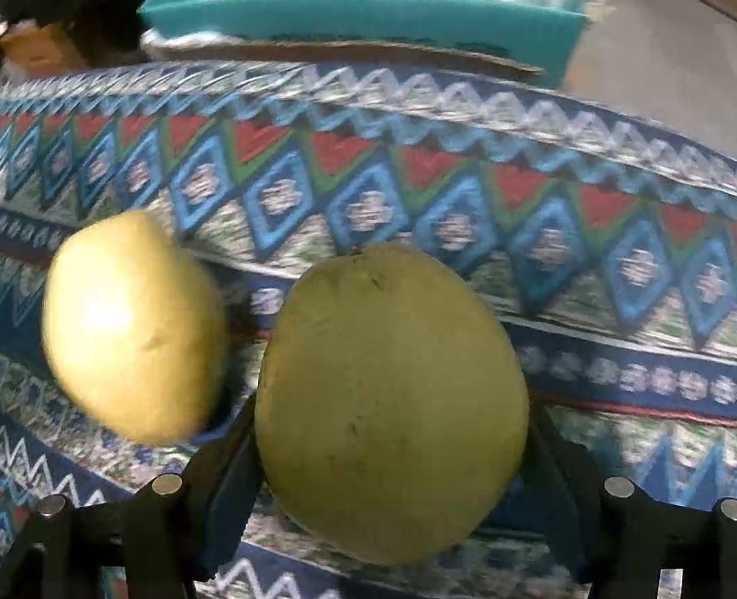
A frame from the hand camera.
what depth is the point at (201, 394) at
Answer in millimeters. I'd estimate 127mm.
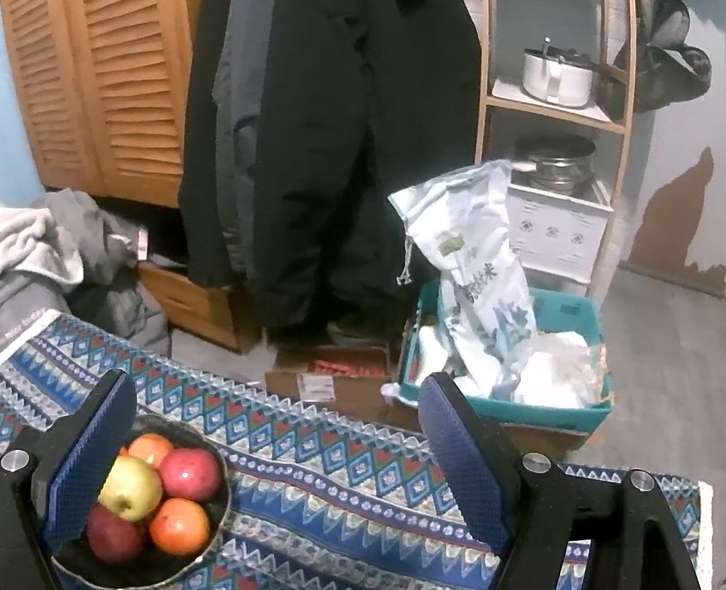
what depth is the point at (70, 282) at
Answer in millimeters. I'd estimate 665mm.
